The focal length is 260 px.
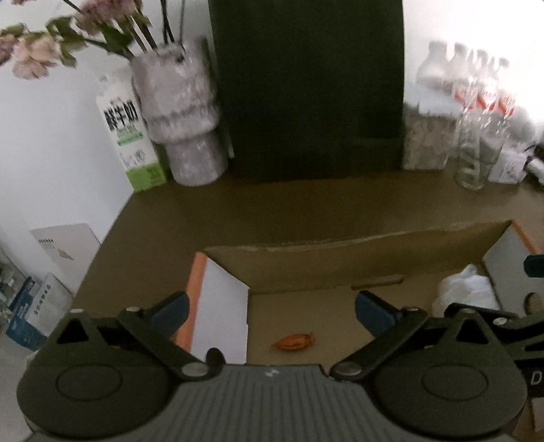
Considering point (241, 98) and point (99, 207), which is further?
point (99, 207)

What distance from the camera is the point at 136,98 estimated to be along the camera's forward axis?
1.151 ft

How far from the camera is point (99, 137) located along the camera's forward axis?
48.6 cm

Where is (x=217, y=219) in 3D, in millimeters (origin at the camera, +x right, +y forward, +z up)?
(-77, 366, 3)

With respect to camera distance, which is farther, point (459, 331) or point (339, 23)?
point (339, 23)

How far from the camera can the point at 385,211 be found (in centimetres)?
33.3

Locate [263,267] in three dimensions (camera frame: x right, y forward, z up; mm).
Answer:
(-8, 235, -42)

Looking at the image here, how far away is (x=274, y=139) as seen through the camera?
371 mm

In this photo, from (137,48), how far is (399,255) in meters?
0.440

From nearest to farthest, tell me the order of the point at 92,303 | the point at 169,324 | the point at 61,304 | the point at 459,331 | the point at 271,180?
the point at 459,331
the point at 169,324
the point at 92,303
the point at 271,180
the point at 61,304

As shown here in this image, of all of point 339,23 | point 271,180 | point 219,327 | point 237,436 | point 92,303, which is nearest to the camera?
point 237,436

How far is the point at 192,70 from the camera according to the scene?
309mm

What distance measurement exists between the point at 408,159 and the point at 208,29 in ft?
1.290

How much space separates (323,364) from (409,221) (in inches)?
8.55

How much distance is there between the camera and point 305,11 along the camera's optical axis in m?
0.247

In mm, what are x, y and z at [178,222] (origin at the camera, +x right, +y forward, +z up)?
(-140, 372, -2)

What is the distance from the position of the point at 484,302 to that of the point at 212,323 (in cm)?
22.9

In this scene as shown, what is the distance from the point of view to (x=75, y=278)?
93.2 centimetres

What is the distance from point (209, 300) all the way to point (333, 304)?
11.9 centimetres

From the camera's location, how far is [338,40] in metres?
0.267

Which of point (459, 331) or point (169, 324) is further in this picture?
point (169, 324)

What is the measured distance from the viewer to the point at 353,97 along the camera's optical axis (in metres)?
0.315

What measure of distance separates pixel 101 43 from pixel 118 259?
0.323 m
